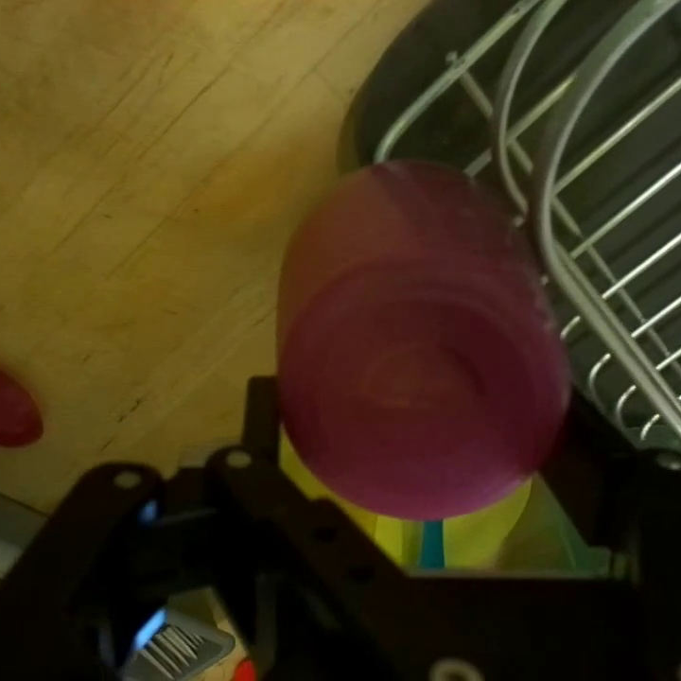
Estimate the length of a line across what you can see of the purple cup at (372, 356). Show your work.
Physical size ≈ 5.7 cm
Edge pixels: (280, 389), (545, 295)
Size in pixels = sqrt((545 - 280)^2 + (389 - 295)^2) = 281 px
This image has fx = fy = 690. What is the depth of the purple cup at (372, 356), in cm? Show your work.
Distance from the camera = focal length * physical size / size in pixels = 690 * 5.7 / 281 = 14.0 cm
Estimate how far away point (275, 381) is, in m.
0.153
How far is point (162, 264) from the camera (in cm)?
28.1
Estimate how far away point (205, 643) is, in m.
0.398
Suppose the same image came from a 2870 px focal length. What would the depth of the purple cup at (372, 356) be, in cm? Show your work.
Distance from the camera = focal length * physical size / size in pixels = 2870 * 5.7 / 281 = 58.2 cm
